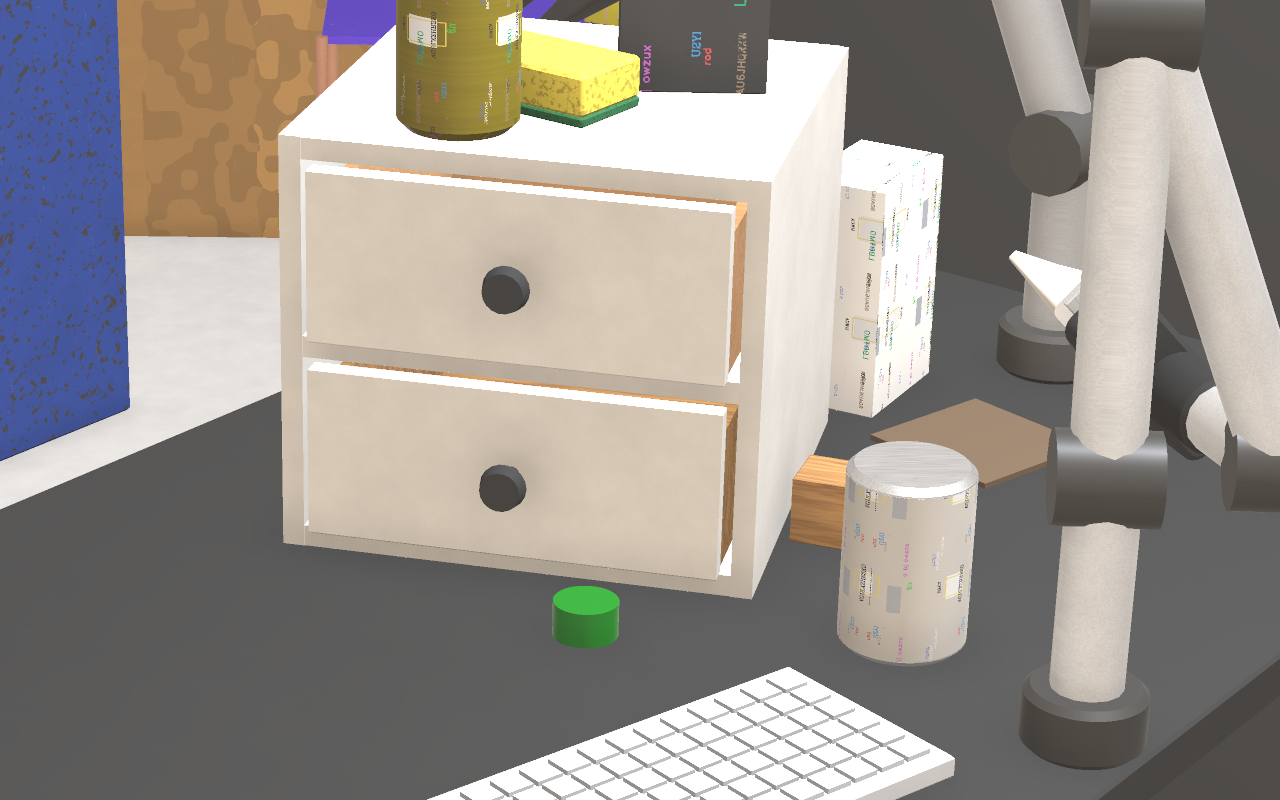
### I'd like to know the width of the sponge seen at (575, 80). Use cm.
7 centimetres or so.

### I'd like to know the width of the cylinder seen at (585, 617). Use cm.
4 centimetres or so.

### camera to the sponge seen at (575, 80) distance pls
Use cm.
Somewhere near 188 centimetres.

